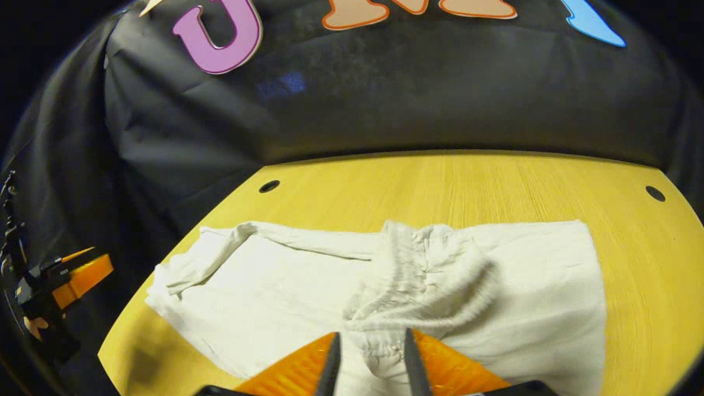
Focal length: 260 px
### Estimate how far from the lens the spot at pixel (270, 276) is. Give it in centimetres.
31.5 cm

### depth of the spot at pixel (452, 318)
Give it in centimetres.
15.8 cm

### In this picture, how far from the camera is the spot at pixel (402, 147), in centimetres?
57.0 cm

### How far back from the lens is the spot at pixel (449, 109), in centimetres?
44.8 cm

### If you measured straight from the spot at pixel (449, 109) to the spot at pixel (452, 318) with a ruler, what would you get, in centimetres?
44.2 cm

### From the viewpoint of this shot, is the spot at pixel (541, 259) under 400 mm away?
yes

